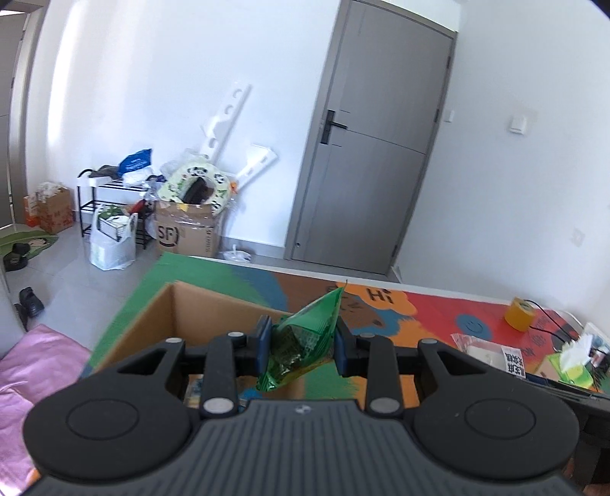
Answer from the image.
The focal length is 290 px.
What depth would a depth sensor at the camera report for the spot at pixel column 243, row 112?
1.60 metres
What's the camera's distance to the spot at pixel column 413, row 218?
1.92 metres
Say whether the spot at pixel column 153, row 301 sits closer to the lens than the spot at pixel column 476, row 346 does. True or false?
false
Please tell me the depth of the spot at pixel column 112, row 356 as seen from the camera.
0.18 metres
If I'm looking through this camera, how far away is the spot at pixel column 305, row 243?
2.04 metres
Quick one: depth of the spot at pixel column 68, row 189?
1.71 metres
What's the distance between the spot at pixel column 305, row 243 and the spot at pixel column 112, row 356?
1.88 metres
